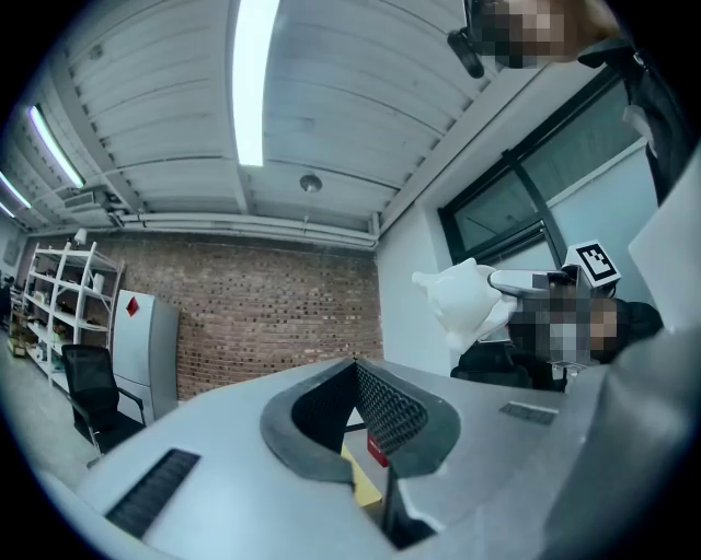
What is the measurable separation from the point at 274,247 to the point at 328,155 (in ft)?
4.221

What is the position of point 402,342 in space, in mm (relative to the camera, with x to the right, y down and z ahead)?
(582, 729, 1749)

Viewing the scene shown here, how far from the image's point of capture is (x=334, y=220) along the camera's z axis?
2240mm

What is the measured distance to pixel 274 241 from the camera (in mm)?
2050

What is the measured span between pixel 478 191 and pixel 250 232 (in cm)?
263.3

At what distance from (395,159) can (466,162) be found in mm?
655

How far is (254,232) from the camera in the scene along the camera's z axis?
1.817 metres

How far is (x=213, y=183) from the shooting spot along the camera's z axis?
138.9 centimetres

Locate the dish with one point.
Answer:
(466, 302)

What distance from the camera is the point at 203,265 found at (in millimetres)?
1630

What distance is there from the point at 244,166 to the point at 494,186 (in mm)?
2503

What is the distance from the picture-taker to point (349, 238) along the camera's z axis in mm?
2100

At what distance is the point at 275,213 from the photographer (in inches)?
78.57

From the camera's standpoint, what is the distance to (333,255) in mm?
2285

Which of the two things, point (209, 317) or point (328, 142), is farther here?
point (209, 317)

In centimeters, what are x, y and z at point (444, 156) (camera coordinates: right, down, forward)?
(85.1, -111.4, 118.9)

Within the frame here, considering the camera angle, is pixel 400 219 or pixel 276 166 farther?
pixel 400 219
